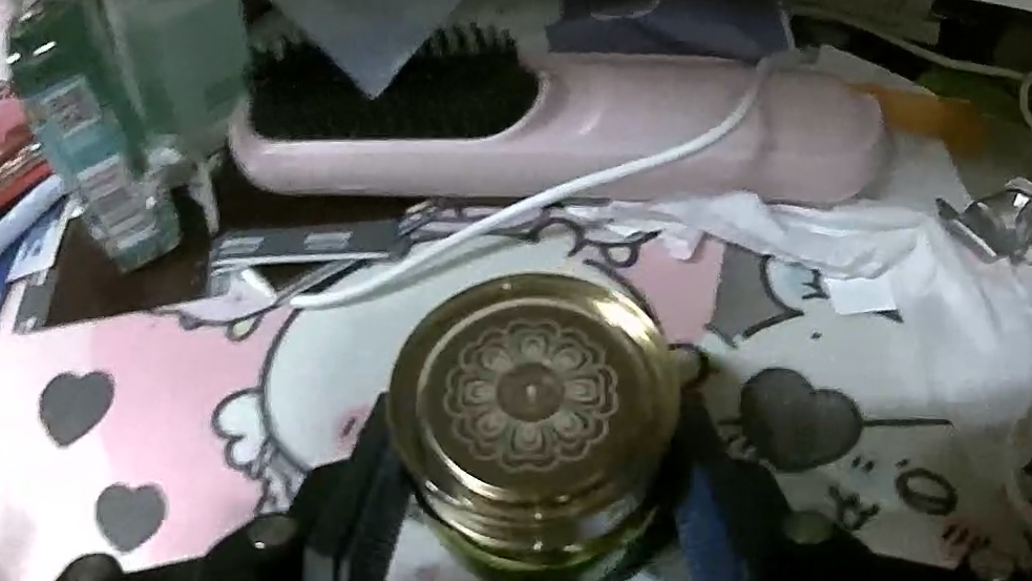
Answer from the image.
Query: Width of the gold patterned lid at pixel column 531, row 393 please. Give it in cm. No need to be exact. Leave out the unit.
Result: 4
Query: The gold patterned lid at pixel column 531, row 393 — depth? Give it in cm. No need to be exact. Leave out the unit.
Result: 9
